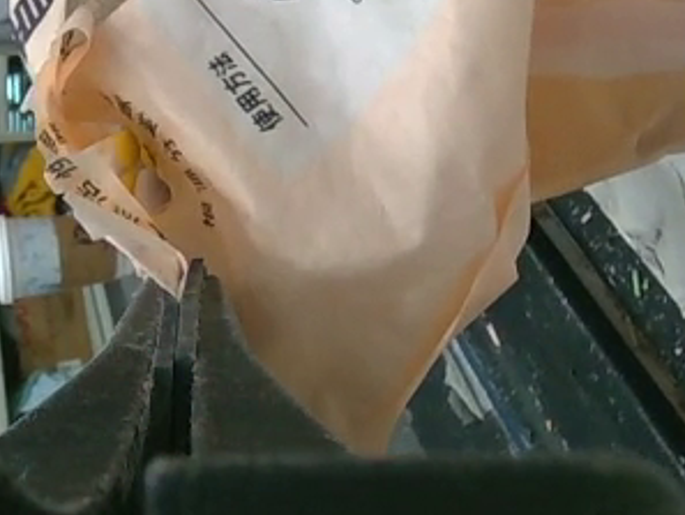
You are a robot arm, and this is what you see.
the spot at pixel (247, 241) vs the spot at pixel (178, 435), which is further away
The spot at pixel (247, 241) is the more distant one.
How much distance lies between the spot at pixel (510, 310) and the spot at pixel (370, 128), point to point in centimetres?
My estimate is 21 cm.
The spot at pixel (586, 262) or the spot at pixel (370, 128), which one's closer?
That's the spot at pixel (370, 128).
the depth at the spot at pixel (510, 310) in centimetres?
Depth: 34 cm.
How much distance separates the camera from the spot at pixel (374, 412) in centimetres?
Its depth is about 15 cm.
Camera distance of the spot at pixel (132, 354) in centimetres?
10 cm from the camera.
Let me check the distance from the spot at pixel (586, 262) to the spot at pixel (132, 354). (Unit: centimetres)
roughly 22 cm
